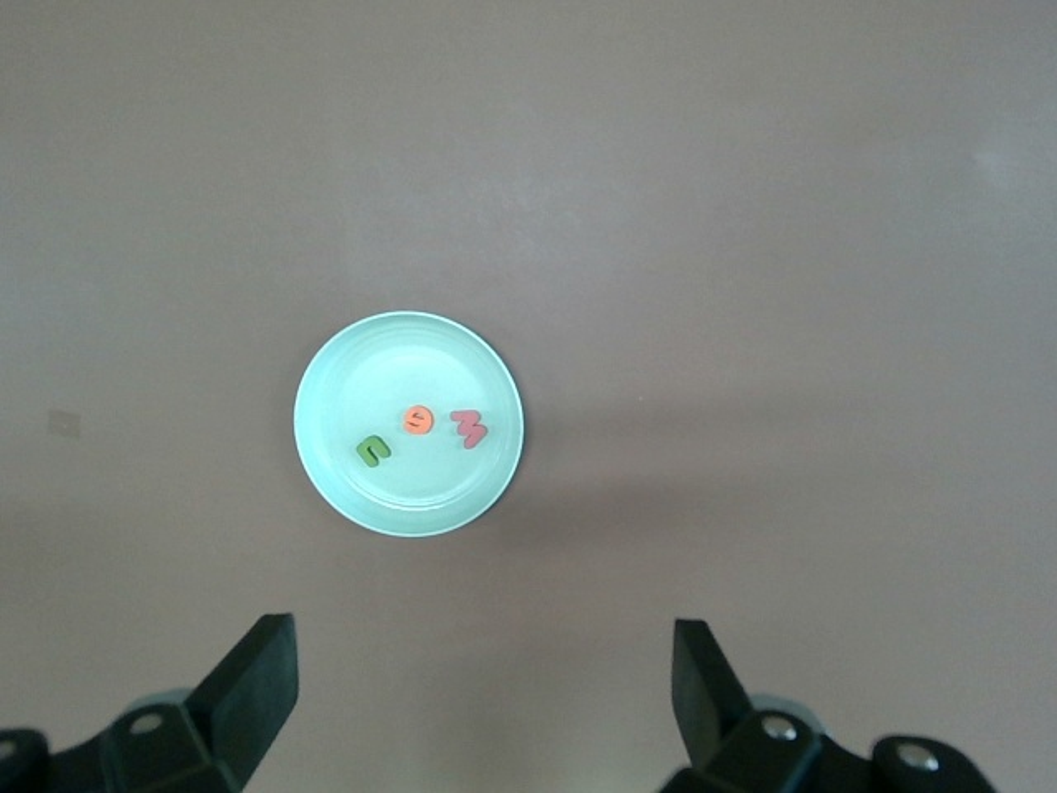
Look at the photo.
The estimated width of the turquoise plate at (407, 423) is 19.7 cm.
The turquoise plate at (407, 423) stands 2.0 cm high.
